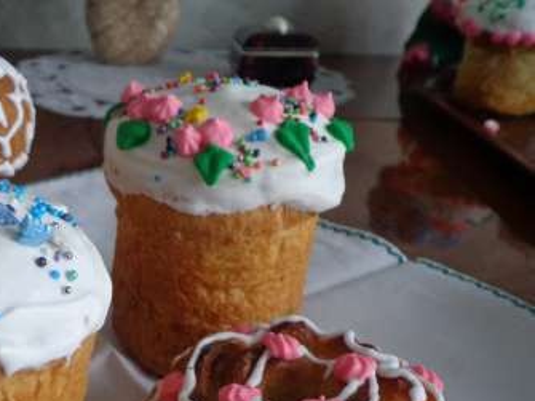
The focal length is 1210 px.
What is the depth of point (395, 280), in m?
0.529
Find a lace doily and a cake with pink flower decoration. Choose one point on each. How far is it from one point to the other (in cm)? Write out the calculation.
Lace doily: at (107, 82), depth: about 74.7 cm
Cake with pink flower decoration: at (216, 205), depth: about 43.5 cm
Offset across the image: about 9.3 cm
Depth offset = 74.7 - 43.5 = 31.2 cm
Total distance = sqrt(offset across the image^2 + depth offset^2) = sqrt(9.3^2 + 31.2^2) = 32.6 cm
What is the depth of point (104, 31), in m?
0.748
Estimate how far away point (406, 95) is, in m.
0.740
